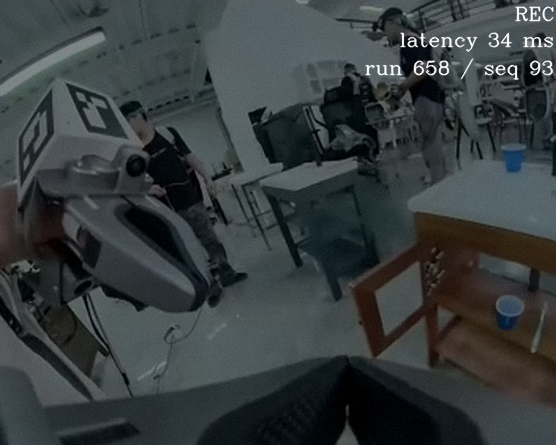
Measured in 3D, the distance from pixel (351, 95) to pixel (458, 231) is 2505 millimeters.
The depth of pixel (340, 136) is 2525 millimeters.
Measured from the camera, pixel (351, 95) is 2425 millimeters away.
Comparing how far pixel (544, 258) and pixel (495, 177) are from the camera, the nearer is pixel (544, 258).
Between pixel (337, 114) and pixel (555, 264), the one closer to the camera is pixel (555, 264).
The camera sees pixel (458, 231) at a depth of 424 millimeters.
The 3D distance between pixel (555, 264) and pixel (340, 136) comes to 2529 millimeters.
